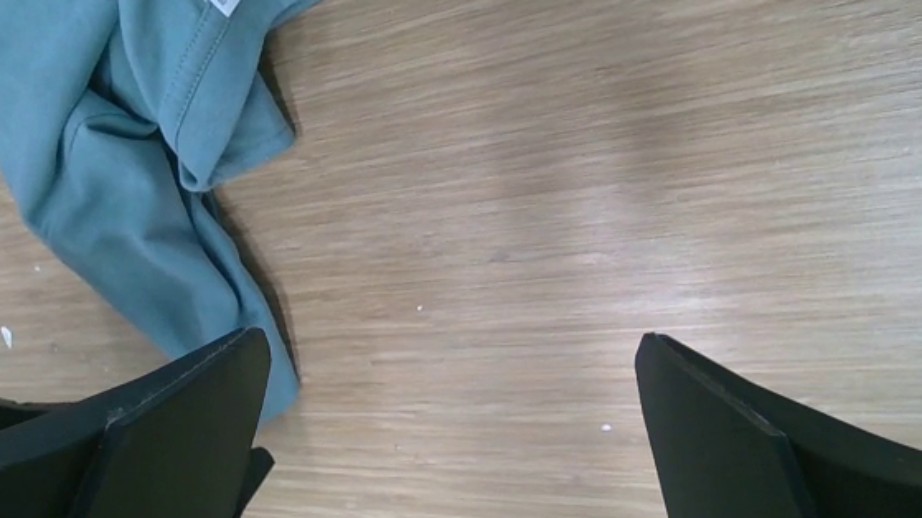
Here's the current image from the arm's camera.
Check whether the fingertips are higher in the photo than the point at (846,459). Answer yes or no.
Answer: Yes.
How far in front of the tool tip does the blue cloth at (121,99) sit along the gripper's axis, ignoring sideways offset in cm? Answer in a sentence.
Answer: To be level with the blue cloth at (121,99), the gripper must still advance 16.2 centimeters.
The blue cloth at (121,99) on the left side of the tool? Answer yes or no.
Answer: yes
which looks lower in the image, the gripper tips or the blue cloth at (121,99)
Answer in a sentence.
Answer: The gripper tips are lower in the image.
